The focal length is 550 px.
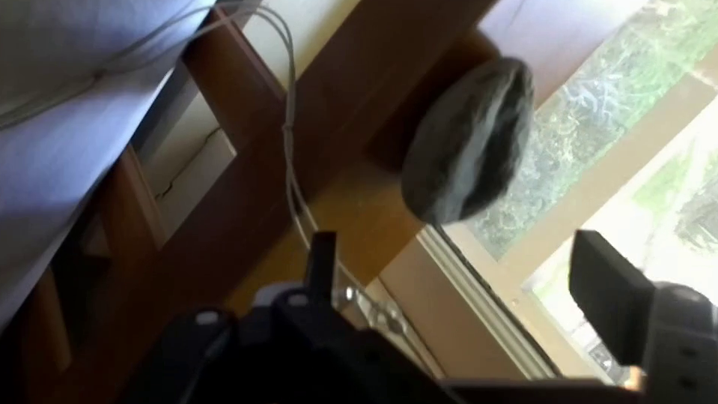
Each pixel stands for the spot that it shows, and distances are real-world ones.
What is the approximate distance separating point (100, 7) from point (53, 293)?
212 mm

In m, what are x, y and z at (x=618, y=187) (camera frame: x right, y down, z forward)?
(0.609, -0.036, 1.293)

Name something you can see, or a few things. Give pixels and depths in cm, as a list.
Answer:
- grey-and-white stone (467, 142): 13.6 cm
- headboard (354, 112): 17.9 cm

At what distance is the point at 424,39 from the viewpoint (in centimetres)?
17.0

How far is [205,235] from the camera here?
8.33 inches

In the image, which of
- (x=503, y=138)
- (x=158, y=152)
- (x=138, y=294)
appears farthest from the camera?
(x=158, y=152)

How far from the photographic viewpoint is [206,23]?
275 millimetres

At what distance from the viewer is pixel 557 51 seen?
0.615 ft

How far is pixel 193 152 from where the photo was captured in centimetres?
39.6

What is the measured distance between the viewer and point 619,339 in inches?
5.30

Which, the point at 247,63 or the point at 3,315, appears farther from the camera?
the point at 3,315

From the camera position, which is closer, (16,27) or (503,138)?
(503,138)

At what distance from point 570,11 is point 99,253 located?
388mm

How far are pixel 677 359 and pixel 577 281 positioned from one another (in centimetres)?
6.7

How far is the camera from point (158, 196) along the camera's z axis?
407 millimetres

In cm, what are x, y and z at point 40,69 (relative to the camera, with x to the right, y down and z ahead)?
(-12.6, -5.3, 21.7)

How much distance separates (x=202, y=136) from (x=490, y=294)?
0.739 feet

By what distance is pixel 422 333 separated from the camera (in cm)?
33.9
